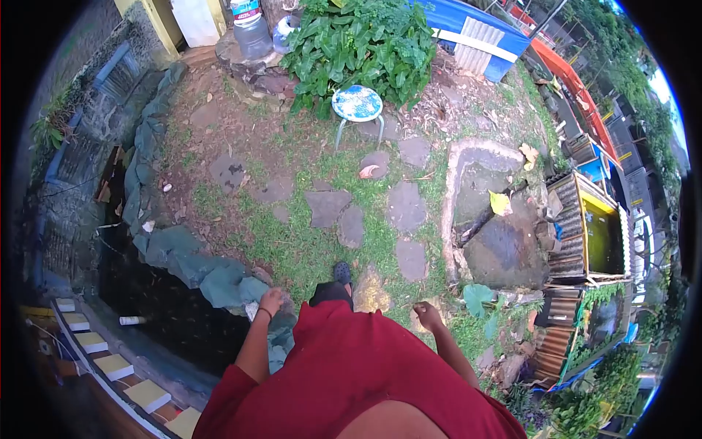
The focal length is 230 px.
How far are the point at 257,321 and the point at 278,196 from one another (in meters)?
1.182

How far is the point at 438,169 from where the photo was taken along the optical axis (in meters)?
1.745

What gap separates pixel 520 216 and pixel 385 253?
5.287 feet

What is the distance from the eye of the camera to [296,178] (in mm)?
1613

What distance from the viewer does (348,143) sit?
1.698 m

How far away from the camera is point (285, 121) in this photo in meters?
1.717

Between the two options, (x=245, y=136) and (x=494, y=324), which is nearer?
(x=494, y=324)

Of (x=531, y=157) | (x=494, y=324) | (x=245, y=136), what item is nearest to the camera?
(x=494, y=324)

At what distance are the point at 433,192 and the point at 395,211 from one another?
1.198 feet

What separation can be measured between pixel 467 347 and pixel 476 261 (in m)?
0.801

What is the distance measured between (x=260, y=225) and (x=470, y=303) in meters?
1.568

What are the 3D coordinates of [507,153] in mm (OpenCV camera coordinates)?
(1592, -753, 1847)

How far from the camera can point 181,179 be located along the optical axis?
4.953ft

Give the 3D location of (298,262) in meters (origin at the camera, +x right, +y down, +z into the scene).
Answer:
(-0.389, 0.257, 1.516)

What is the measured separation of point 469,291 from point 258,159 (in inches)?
71.83

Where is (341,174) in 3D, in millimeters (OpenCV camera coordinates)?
(-94, -382, 1654)

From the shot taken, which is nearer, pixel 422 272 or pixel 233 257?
pixel 233 257

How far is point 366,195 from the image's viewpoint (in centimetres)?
162.2

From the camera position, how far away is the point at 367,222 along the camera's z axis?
1597 millimetres

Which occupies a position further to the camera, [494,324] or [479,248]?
[479,248]

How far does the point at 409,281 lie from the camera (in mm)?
1556

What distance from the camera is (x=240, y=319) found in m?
1.355

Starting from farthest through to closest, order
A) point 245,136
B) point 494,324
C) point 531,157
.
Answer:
point 531,157, point 245,136, point 494,324
